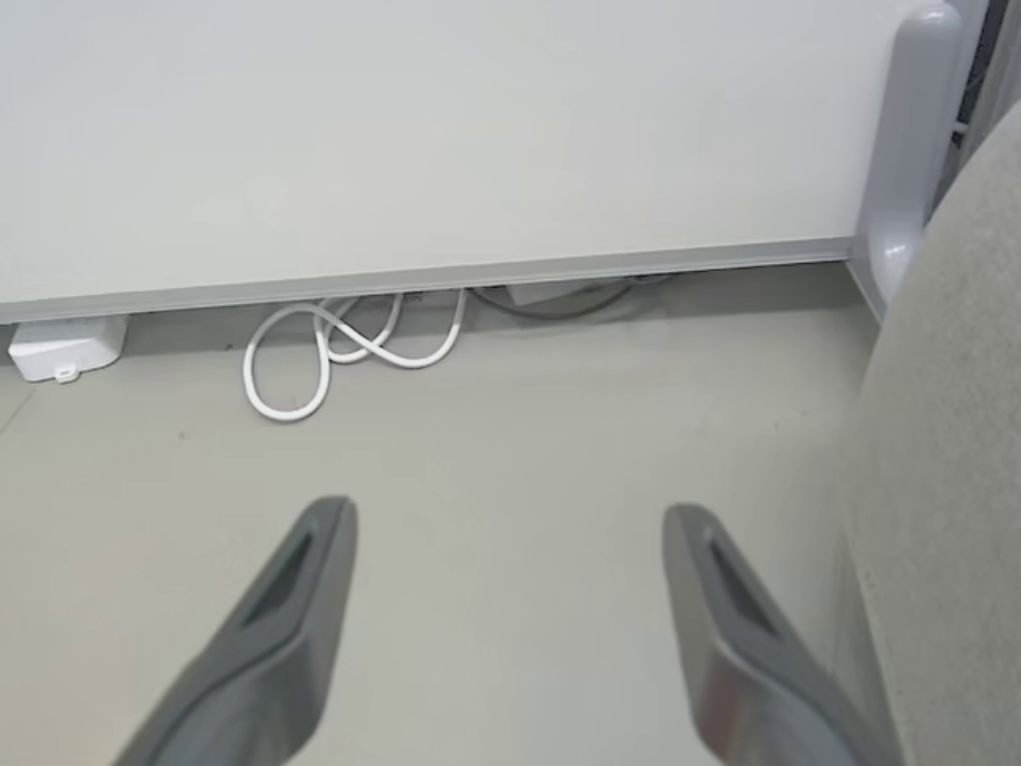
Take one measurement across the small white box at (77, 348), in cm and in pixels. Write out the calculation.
True size ≈ 9.8 cm
Opposite edges: (12, 356), (123, 344)
Size in the image = sqrt((123 - 12)^2 + (356 - 344)^2) = 112 px
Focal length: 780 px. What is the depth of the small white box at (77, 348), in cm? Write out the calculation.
Distance from the camera = focal length * true size / size in the image = 780 * 9.8 / 112 = 68.3 cm
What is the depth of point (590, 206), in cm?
58.8
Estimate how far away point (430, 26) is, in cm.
49.9
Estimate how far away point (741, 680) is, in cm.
7.6
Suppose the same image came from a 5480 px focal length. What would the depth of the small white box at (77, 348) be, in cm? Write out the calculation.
Distance from the camera = focal length * true size / size in the image = 5480 * 9.8 / 112 = 479.5 cm
